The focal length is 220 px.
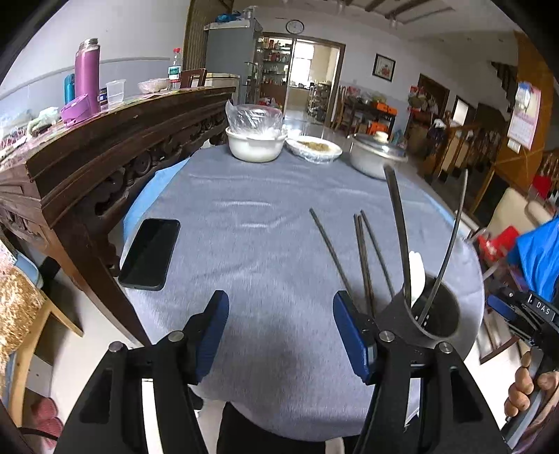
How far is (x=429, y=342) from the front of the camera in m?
0.14

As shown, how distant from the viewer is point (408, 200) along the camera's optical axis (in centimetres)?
55.3

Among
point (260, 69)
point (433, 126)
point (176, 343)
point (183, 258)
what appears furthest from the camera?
point (260, 69)

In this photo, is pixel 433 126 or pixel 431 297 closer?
pixel 431 297

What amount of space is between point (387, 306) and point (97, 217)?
1.546ft

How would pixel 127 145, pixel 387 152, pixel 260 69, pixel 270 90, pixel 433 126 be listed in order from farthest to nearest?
1. pixel 270 90
2. pixel 260 69
3. pixel 433 126
4. pixel 387 152
5. pixel 127 145

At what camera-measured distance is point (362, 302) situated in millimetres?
275

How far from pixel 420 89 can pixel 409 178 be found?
3.00 meters

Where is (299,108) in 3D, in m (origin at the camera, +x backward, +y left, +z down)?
(-4.500, -0.504, -3.192)

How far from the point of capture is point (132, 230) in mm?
310

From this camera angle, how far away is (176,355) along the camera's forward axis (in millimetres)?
66

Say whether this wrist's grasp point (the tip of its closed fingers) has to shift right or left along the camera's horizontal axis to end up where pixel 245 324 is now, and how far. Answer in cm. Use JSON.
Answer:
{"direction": "left", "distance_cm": 4.0}

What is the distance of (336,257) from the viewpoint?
335 mm

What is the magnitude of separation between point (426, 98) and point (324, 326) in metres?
5.68

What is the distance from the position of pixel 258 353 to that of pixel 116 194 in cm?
40.2

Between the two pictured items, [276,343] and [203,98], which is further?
[203,98]

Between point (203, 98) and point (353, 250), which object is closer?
point (353, 250)

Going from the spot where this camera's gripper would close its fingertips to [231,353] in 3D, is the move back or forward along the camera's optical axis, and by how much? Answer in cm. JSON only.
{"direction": "forward", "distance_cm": 7.6}

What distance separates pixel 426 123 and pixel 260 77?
151.28 inches

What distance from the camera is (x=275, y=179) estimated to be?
509 mm

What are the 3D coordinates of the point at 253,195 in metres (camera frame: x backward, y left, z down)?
(-0.442, 0.055, -0.093)

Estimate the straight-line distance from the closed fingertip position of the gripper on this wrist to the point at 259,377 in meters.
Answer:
0.13

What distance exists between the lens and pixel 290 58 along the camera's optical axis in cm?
334.6

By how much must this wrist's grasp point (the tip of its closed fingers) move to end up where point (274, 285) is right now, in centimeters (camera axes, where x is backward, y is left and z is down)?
(-15.3, 0.6, 2.6)

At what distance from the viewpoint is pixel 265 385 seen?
0.605ft

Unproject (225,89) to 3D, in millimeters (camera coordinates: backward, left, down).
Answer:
(-745, 233, -654)

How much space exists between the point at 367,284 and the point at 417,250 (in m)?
0.18
